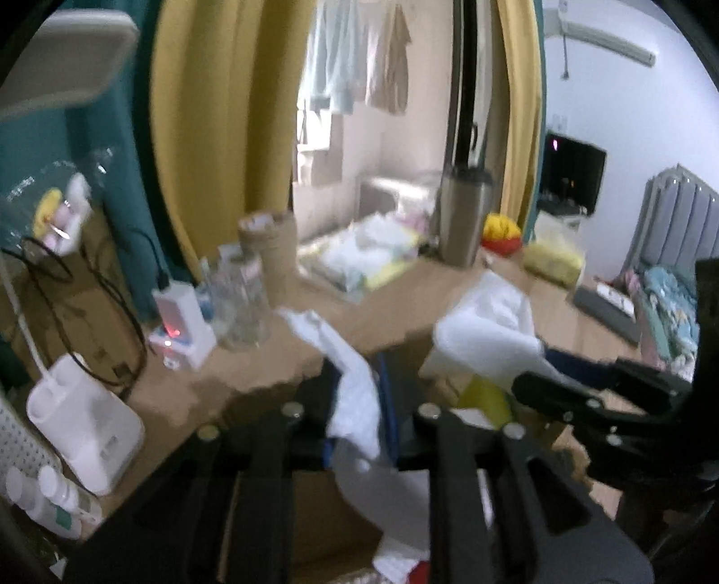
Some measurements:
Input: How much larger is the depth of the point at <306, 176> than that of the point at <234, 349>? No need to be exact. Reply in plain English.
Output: The point at <306, 176> is farther from the camera than the point at <234, 349> by 180 centimeters.
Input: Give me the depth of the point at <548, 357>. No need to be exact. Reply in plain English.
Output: As far as I can tell, the point at <548, 357> is 15 centimeters from the camera.
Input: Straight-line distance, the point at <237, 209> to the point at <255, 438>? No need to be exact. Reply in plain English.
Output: A straight line from the point at <237, 209> to the point at <255, 438> would be 36 centimeters long.
